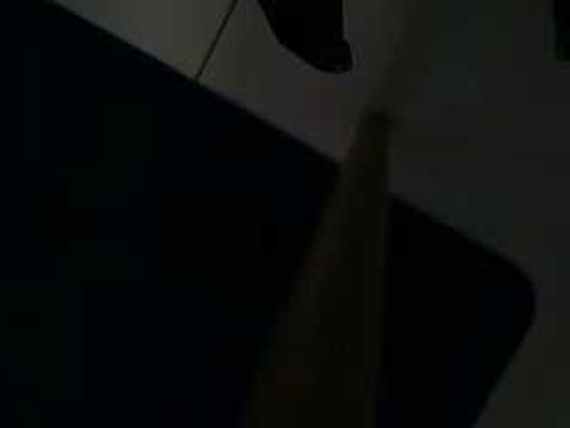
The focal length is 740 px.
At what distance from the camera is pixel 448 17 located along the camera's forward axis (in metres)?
0.64

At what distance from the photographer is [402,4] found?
2.129 ft

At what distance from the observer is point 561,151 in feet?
2.06

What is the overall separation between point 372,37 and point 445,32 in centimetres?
6.7

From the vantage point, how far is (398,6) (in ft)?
2.13

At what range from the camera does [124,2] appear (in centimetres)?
73.9

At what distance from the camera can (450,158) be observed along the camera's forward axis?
2.160 ft

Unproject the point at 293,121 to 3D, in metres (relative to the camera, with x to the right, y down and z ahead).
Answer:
(0.008, -0.089, 0.702)

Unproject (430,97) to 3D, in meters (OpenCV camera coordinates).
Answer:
(0.132, -0.107, 0.655)

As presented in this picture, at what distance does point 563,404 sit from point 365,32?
15.38 inches

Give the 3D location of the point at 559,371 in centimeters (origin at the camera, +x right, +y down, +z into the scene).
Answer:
(25.3, 14.6, 66.3)

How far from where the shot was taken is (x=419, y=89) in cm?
65.7

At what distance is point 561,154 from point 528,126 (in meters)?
0.04

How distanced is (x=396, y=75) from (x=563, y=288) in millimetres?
247

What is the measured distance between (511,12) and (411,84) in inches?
4.36

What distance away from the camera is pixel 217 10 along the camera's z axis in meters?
0.71

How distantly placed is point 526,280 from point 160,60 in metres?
0.41

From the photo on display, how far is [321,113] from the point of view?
692mm
